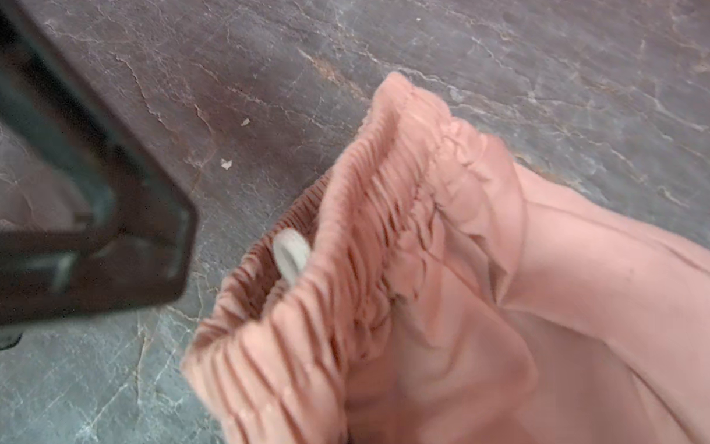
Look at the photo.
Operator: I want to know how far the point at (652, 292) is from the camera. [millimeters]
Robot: Approximately 189 mm.
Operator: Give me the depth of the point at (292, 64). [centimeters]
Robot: Approximately 24.4 cm.
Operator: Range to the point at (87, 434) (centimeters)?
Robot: Approximately 14.1 cm.
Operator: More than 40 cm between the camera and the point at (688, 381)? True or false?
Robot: False.
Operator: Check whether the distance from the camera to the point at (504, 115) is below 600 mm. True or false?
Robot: True.
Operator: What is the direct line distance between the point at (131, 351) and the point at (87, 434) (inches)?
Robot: Approximately 1.2 in.
